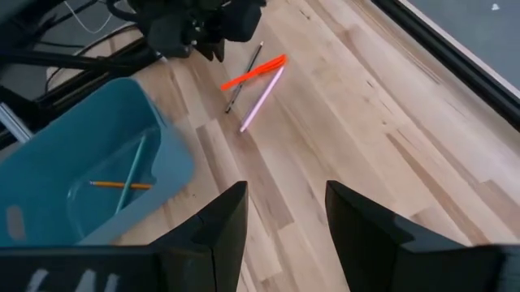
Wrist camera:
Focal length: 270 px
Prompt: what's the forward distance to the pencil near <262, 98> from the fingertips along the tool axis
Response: 37.7 centimeters

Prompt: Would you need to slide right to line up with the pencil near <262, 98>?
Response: no

